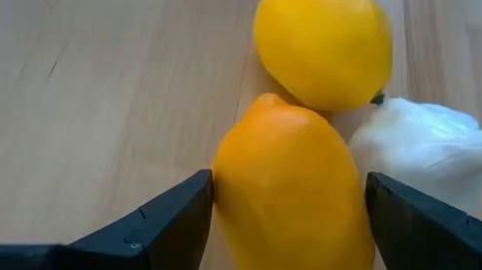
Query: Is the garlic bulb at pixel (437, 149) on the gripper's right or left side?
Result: Right.
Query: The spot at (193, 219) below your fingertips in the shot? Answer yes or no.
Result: Yes.
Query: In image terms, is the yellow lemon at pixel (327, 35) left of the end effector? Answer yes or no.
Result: No.
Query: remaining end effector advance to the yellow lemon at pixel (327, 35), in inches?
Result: Approx. 1.3 in.
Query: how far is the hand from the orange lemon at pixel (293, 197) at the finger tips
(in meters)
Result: Approx. 0.015 m.
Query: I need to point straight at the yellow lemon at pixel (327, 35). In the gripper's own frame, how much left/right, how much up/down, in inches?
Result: 0.7 in right; 1.9 in up.
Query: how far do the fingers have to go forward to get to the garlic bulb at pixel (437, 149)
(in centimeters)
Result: Approx. 0.8 cm.
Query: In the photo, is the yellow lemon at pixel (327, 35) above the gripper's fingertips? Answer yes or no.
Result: Yes.
